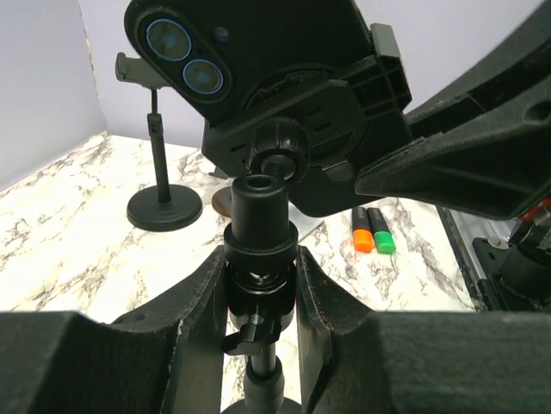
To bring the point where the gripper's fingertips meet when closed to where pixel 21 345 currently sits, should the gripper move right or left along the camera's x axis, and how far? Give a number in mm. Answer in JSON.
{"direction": "left", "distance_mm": 18}

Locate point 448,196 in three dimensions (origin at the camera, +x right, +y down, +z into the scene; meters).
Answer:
(0.088, -0.008, 0.173)

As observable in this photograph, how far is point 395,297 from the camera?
42.2cm

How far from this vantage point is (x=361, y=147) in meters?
0.16

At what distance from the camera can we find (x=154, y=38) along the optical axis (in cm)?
11.5

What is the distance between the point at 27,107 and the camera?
0.57 m

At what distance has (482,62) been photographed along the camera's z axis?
0.16 meters

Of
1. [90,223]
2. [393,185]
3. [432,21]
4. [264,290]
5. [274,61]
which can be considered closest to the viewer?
[264,290]

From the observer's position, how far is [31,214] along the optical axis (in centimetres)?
49.1

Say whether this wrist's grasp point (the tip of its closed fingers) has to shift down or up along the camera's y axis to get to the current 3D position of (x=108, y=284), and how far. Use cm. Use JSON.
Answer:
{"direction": "down", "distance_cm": 6.8}

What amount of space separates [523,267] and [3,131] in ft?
2.55

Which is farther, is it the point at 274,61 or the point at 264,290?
the point at 274,61

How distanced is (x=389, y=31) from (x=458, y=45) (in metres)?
0.56

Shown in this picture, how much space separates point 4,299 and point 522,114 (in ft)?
1.58

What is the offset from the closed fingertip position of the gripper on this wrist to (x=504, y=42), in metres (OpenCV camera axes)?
(0.109, -0.095, 0.002)

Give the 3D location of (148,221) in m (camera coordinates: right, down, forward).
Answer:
(-0.186, 0.014, 0.482)

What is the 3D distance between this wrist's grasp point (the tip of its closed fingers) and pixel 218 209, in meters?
0.40

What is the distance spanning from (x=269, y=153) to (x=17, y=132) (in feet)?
2.03

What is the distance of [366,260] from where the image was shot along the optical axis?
476mm

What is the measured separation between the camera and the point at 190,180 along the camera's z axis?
0.61m

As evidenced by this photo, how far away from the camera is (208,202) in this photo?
558 millimetres

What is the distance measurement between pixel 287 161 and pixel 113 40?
710mm

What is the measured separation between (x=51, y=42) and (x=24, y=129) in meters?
0.16

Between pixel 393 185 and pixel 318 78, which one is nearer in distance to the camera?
pixel 318 78

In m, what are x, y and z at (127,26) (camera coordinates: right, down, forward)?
(-0.052, -0.063, 0.114)

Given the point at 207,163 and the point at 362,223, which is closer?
the point at 362,223

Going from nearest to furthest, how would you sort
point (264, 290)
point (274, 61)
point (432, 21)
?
point (264, 290)
point (274, 61)
point (432, 21)
